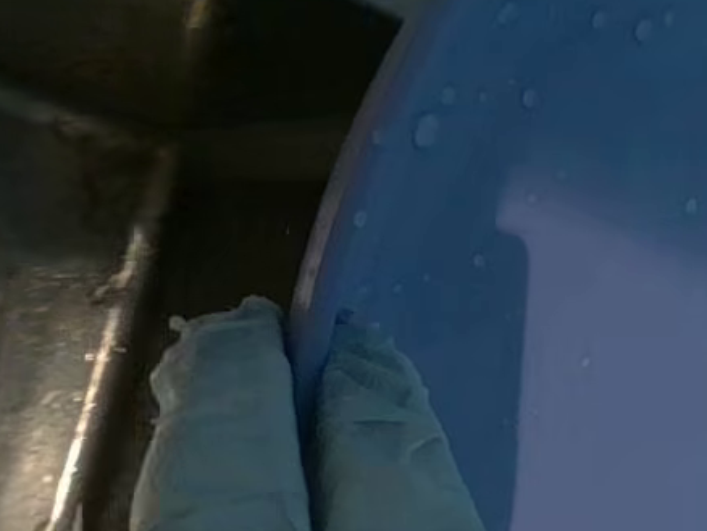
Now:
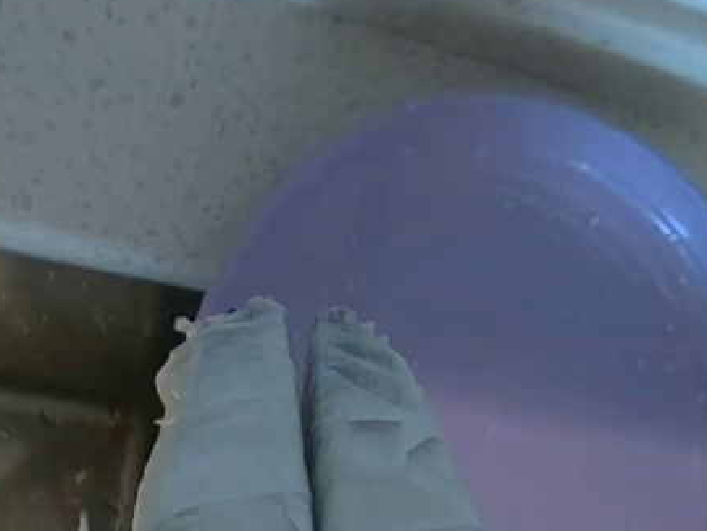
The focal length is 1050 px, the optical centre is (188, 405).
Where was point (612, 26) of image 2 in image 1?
out of view
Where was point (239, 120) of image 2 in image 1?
out of view
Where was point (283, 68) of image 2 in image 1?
out of view
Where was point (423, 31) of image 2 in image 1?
out of view
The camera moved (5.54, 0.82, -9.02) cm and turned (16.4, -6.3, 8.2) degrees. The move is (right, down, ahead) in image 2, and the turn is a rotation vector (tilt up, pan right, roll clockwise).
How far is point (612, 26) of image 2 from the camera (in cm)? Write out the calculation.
In image 1: out of view, so can't triangulate
Depth by eye ≈ 30.5 cm
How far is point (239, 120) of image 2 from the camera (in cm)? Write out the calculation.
In image 1: out of view, so can't triangulate
Depth by eye ≈ 30.2 cm
